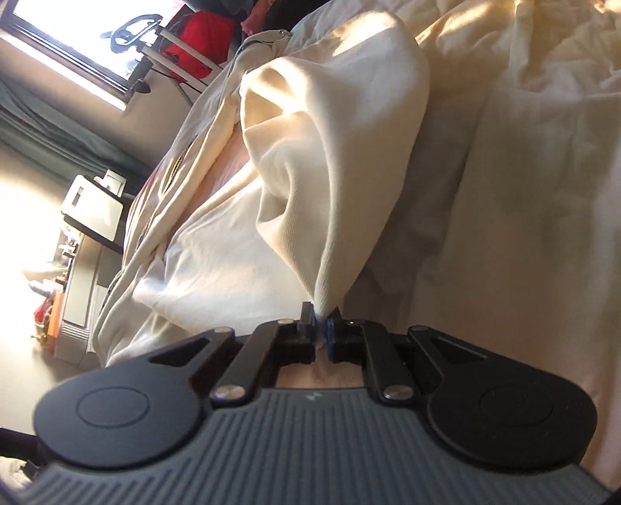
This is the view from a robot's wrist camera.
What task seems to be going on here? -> Someone or something seems to be picking up or folding a piece of cloth on a bed.
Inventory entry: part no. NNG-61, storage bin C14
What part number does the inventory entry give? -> NNG-61
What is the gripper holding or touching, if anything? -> The gripper is pinching a piece of cream-coloured fabric.
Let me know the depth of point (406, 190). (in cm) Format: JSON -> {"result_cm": 20.0}
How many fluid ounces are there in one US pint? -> There are 16 US fluid ounces in one US pint.
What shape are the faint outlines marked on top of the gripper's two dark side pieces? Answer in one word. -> Round
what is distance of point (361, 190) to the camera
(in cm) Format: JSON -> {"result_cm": 12.8}
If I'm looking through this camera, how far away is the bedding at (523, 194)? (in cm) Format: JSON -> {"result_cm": 14.7}
